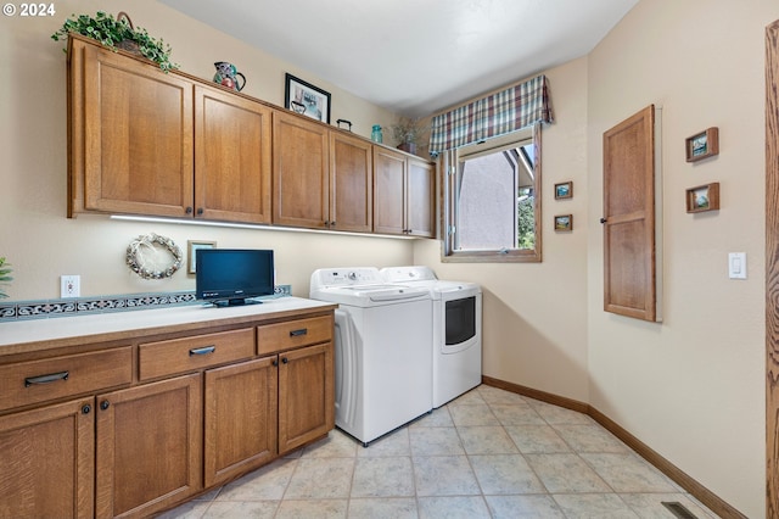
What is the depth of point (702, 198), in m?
1.519
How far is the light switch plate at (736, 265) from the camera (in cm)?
138.5
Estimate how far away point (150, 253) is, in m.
1.865
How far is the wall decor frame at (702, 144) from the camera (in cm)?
150.8
